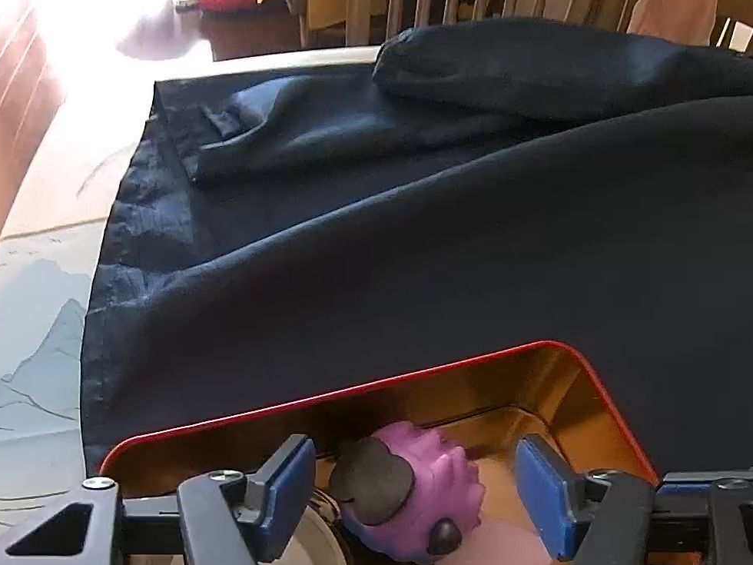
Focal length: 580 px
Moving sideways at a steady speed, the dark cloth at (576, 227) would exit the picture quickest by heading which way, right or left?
Right.
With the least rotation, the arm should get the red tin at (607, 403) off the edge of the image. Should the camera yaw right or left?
Left.
